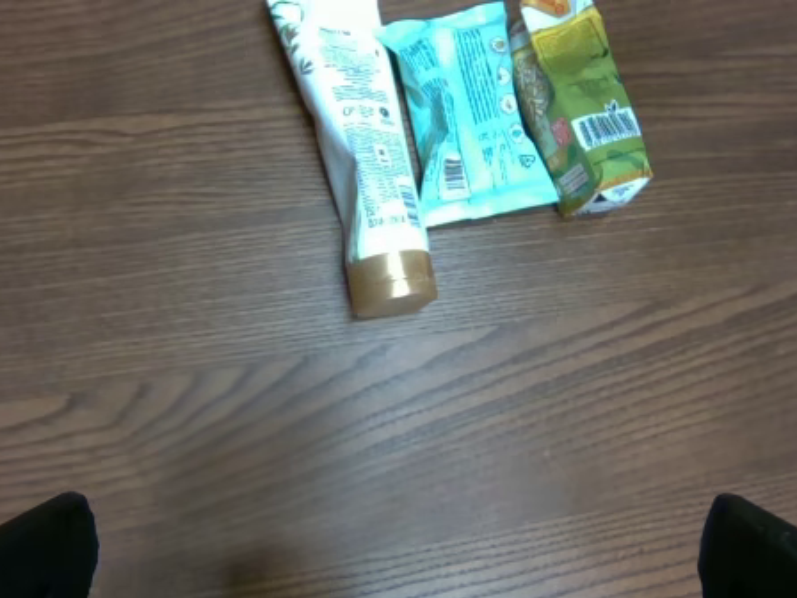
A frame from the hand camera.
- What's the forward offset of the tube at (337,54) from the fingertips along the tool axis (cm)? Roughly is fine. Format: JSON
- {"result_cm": 30}
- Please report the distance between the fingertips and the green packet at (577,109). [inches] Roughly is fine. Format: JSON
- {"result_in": 12}
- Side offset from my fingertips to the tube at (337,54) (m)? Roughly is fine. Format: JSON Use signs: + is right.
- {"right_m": -0.03}
